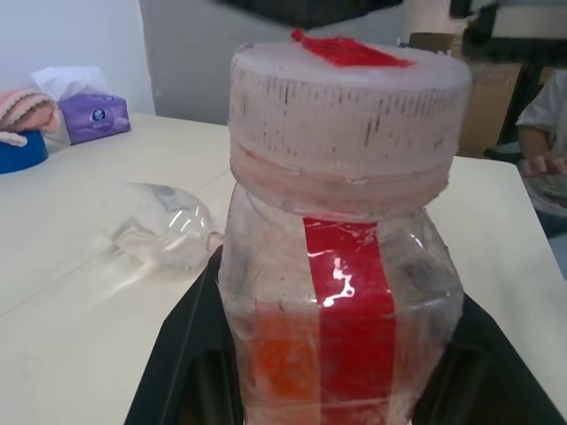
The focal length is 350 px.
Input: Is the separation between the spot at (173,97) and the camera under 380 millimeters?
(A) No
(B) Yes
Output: A
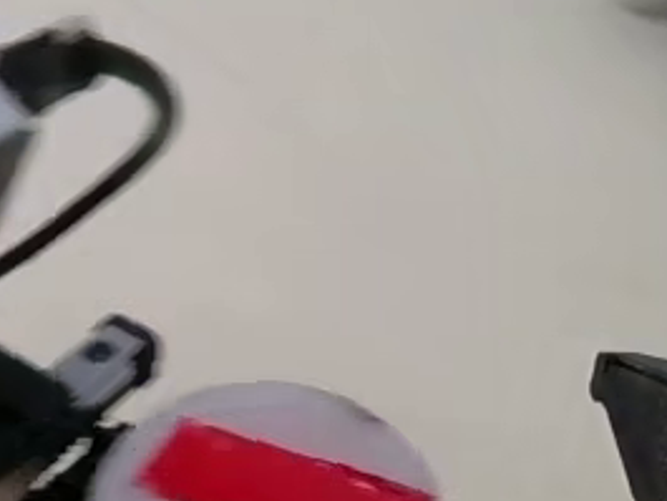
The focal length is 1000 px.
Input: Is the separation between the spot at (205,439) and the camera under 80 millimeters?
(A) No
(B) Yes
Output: A
